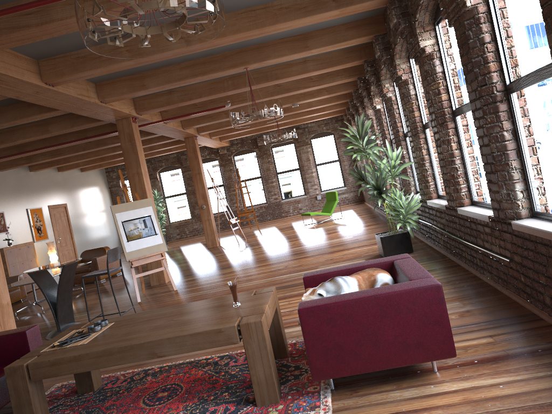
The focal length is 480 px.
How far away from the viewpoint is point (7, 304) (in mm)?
4483

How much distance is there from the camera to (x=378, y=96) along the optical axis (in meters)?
9.55

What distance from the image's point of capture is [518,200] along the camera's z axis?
12.2ft

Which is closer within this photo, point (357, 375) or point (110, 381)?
point (357, 375)

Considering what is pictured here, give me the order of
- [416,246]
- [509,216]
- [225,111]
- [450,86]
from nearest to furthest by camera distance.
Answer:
1. [509,216]
2. [450,86]
3. [416,246]
4. [225,111]

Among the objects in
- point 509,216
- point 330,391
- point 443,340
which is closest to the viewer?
point 443,340

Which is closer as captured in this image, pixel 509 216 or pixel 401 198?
pixel 509 216

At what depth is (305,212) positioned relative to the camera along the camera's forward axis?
17.6 metres

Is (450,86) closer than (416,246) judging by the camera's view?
Yes

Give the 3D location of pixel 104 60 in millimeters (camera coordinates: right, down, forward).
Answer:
(-2020, -1463, 5619)

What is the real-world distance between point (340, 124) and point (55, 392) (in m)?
14.5

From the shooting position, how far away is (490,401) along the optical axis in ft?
8.28

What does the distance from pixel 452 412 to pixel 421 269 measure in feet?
3.09

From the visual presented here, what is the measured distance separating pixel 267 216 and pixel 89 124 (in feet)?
32.1

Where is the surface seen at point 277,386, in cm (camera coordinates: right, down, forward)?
(1, 128, 302)

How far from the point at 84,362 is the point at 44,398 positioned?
483mm

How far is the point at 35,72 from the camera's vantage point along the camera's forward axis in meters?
5.59

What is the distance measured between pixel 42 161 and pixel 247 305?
1036cm

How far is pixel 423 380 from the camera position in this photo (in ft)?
9.55

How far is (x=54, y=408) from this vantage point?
369 centimetres

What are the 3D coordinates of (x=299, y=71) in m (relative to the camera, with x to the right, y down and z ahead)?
(0.41, -1.97, 8.34)

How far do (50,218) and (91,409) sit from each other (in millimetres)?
11748

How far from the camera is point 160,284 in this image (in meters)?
8.65
